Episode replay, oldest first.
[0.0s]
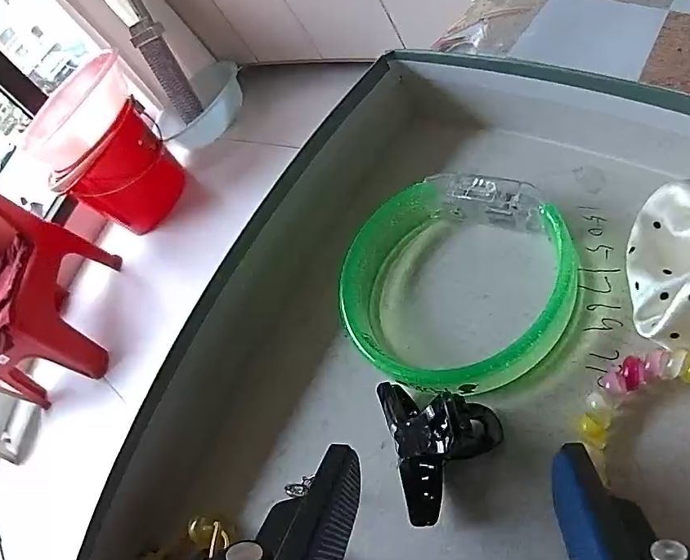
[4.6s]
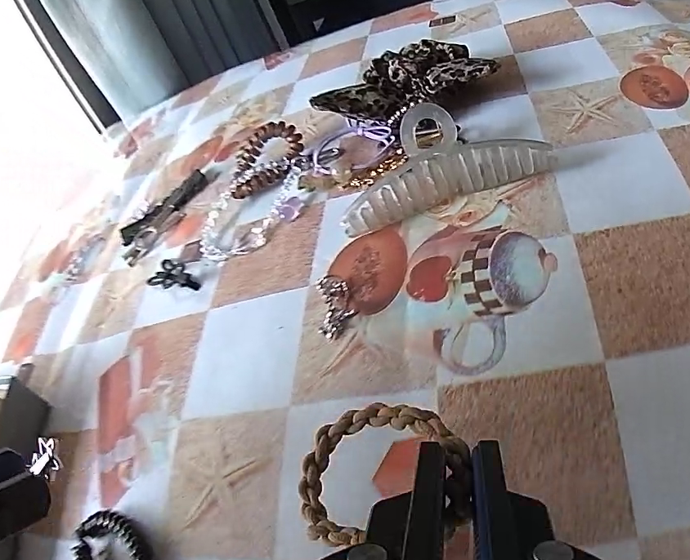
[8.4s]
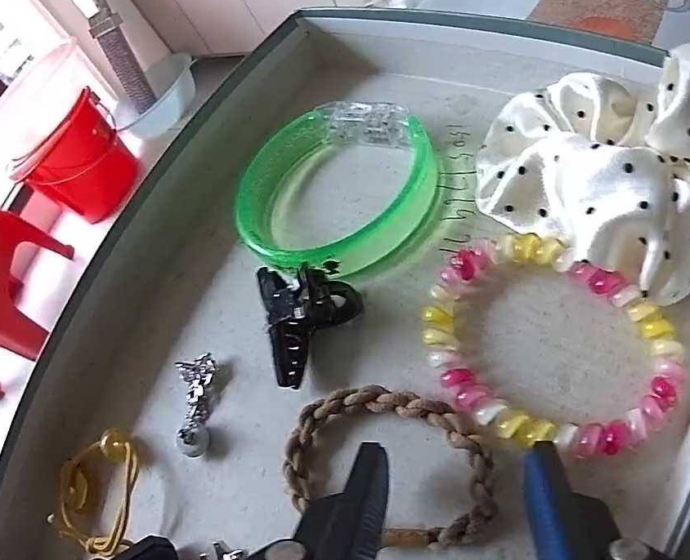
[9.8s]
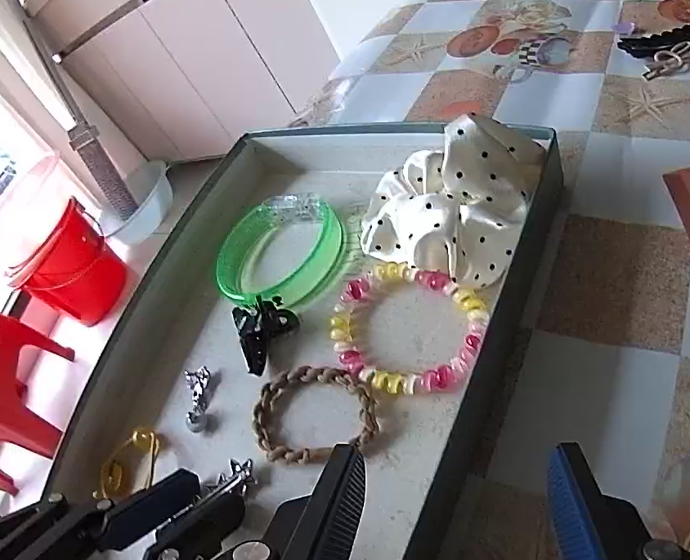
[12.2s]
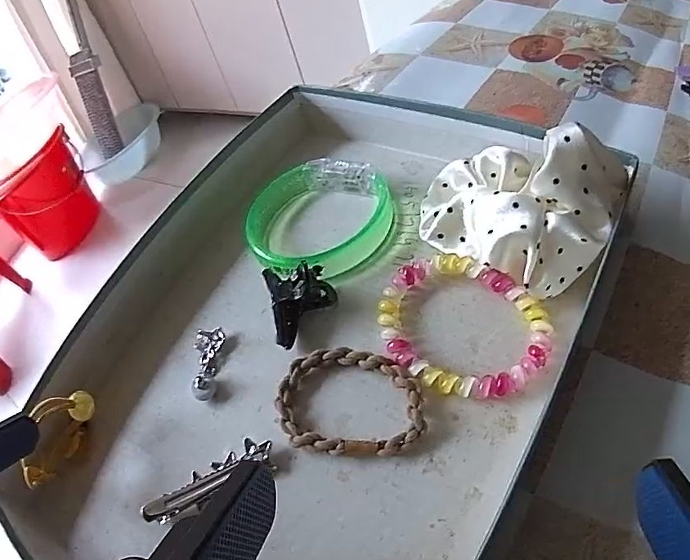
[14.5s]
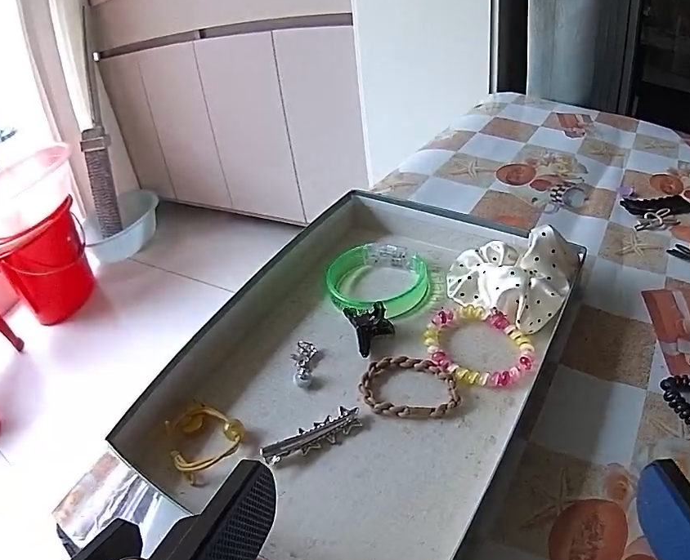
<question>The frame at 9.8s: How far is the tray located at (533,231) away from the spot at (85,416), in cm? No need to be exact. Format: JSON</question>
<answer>{"answer_cm": 26}</answer>
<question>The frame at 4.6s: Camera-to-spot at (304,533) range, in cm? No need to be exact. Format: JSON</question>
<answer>{"answer_cm": 17}</answer>
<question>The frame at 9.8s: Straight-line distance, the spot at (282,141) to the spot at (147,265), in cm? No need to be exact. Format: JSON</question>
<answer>{"answer_cm": 134}</answer>
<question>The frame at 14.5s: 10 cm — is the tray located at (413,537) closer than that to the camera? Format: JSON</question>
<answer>{"answer": false}</answer>
